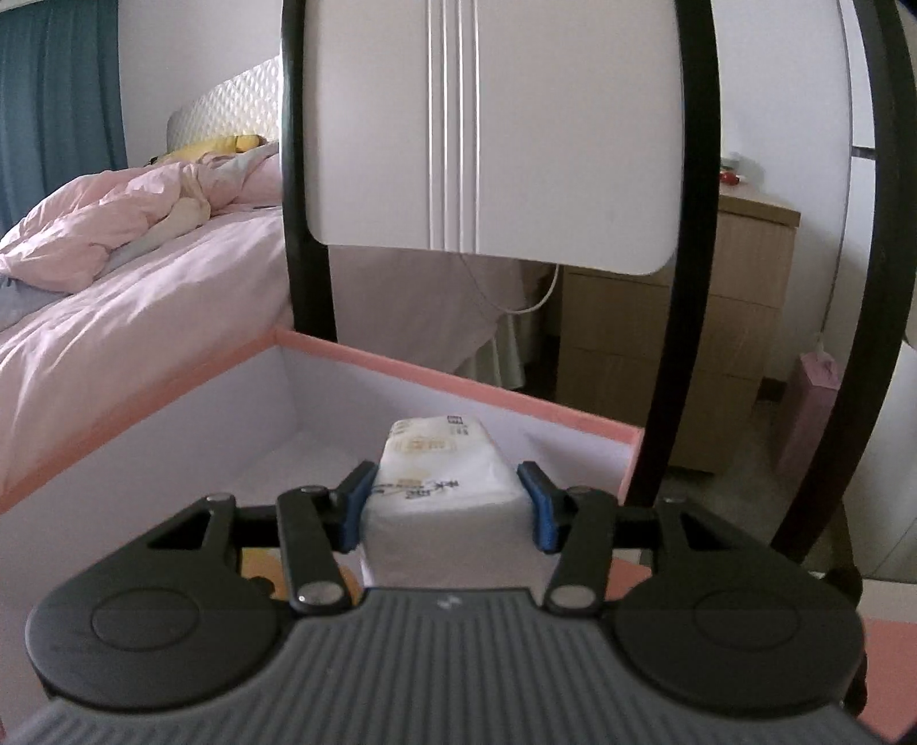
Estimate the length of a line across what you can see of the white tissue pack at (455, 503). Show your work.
Actual size ~ 4.5 cm
Endpoints: (370, 496), (533, 511)
Size in the image = sqrt((533 - 370)**2 + (511 - 496)**2) = 164 px
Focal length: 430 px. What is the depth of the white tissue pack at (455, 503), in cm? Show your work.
Distance = focal length * actual size / size in the image = 430 * 4.5 / 164 = 11.8 cm
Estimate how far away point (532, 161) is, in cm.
23.9
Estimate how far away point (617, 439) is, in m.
0.214
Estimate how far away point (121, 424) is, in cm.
24.7
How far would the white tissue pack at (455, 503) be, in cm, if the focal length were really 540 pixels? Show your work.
Distance = focal length * actual size / size in the image = 540 * 4.5 / 164 = 14.8 cm
